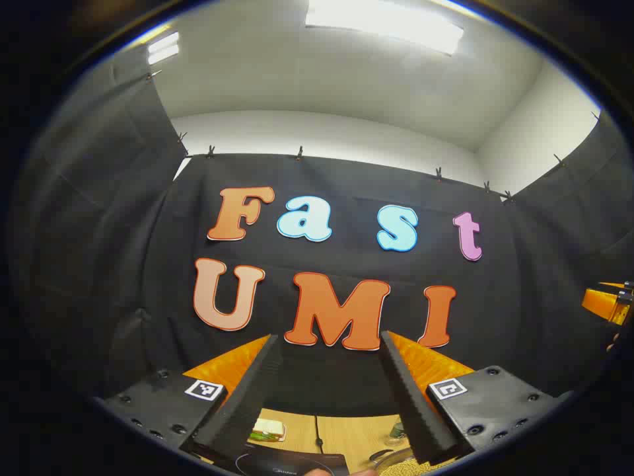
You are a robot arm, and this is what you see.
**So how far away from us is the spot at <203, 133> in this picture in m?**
About 1.912 m from the camera.

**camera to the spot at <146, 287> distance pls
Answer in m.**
Around 0.676 m.

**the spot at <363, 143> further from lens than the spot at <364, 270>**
yes

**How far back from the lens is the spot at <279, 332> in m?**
The spot at <279, 332> sits about 0.678 m away.

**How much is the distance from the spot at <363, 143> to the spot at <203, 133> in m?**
Roughly 1.827 m in a straight line.

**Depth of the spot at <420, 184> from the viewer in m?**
The camera is 0.899 m from the spot at <420, 184>.

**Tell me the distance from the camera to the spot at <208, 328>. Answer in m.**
0.682 m or so.

